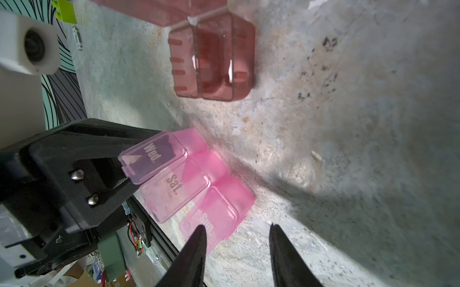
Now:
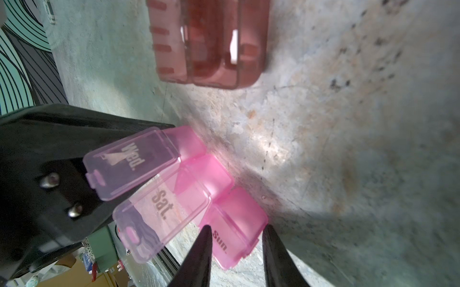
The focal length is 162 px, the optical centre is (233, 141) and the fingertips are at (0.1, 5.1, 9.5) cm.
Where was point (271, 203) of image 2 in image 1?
[264, 190]
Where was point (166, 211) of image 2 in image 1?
[177, 189]
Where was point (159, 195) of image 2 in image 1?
[172, 178]
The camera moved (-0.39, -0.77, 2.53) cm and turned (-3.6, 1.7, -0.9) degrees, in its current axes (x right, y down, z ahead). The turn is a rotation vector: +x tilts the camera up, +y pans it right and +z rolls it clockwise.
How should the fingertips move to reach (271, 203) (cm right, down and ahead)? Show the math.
Same point in image 1: (264, 190)
Lens distortion: small
Corrected for the turn = (264, 190) rotated by (3.6, -1.7, 0.9) degrees = (258, 179)
Disparity in y = 179 - 203 = -24 px
Pixels from centre = 179 - 141 = 38 px
Depth = (focal length * move down - pixels from centre * move ahead) / disparity = (162 * (-0.77) - 38 * 2.53) / (-24) = (-124.74 - 96.14) / (-24) = -220.88 / (-24) = 9.2 cm
Right of the camera ≈ 2.2 cm
Down from the camera ≈ 3.3 cm
Offset = (right, down, depth) - fingertips = (2.2, 3.3, 9.2) - (0.1, 5.1, 9.5) = (2.1, -1.8, -0.3) cm
Would closing now pinch that exact spot? maybe
